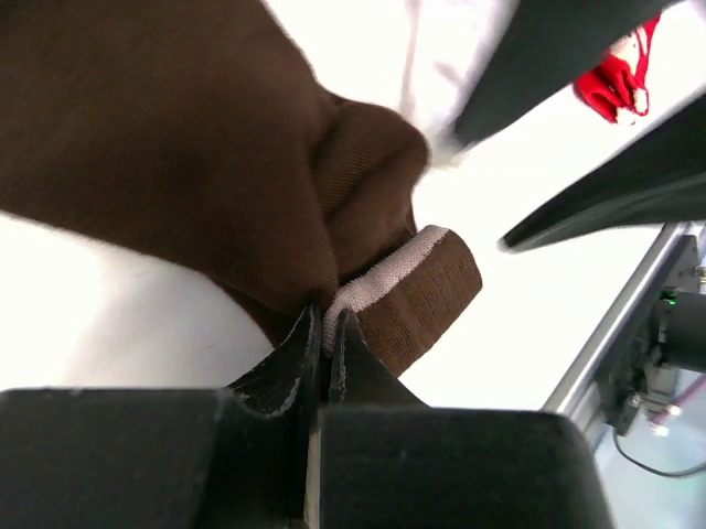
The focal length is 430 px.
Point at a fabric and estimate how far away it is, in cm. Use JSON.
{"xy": [172, 132], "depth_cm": 11.9}
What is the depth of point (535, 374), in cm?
26.2
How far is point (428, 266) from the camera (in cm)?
15.5
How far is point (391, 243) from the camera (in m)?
0.16
